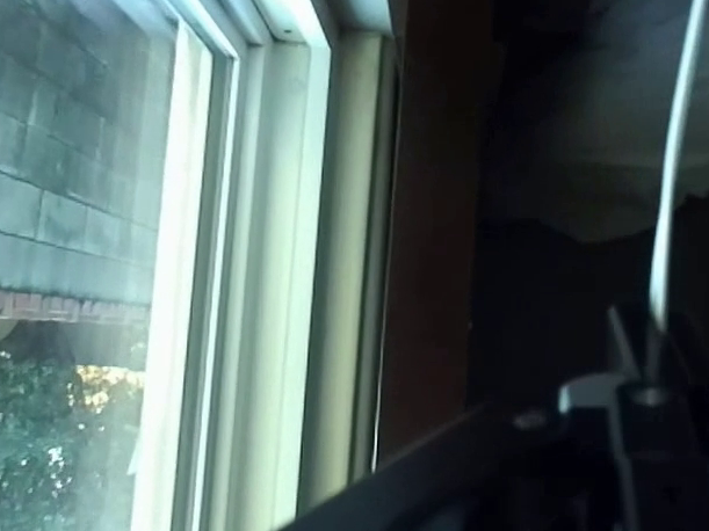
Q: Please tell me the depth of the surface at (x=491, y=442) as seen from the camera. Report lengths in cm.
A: 11.2
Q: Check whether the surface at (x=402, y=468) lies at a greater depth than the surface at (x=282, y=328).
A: no
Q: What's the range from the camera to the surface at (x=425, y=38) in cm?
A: 41.8
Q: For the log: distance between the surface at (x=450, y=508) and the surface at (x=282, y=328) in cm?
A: 51.1
